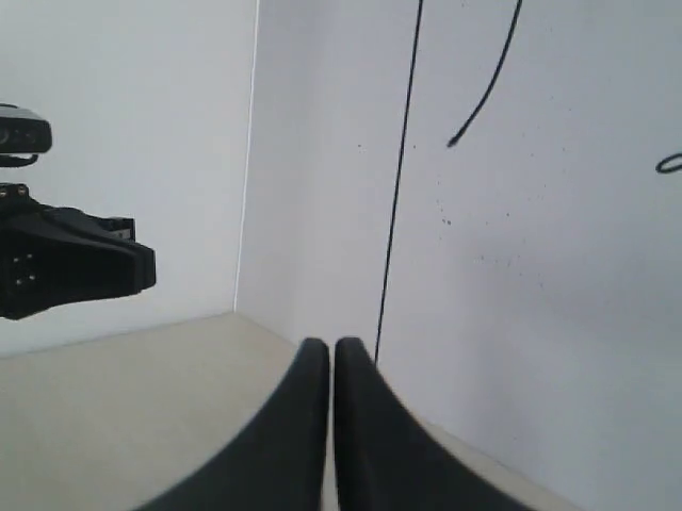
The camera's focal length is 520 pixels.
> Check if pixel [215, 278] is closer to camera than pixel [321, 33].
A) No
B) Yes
A) No
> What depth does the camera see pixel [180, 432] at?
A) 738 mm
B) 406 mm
A) 738 mm
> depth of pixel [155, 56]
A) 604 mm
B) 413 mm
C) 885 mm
C) 885 mm
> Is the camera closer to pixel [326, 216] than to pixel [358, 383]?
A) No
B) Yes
A) No
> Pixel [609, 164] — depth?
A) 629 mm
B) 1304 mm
A) 629 mm
